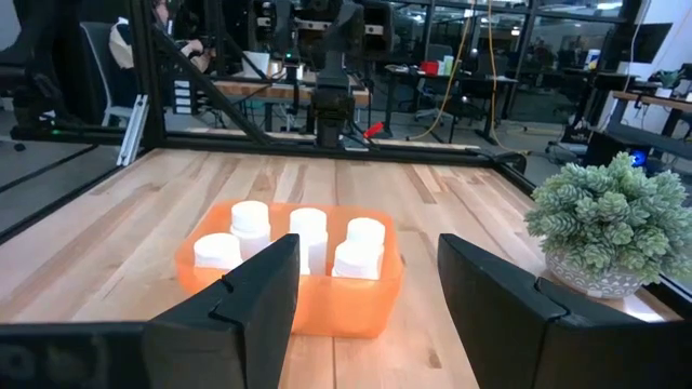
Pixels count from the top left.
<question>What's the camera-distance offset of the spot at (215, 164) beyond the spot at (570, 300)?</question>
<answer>around 61.5 centimetres</answer>
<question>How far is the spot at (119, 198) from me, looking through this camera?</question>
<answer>around 52.0 centimetres</answer>
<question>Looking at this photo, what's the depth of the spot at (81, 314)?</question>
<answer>around 31.1 centimetres</answer>
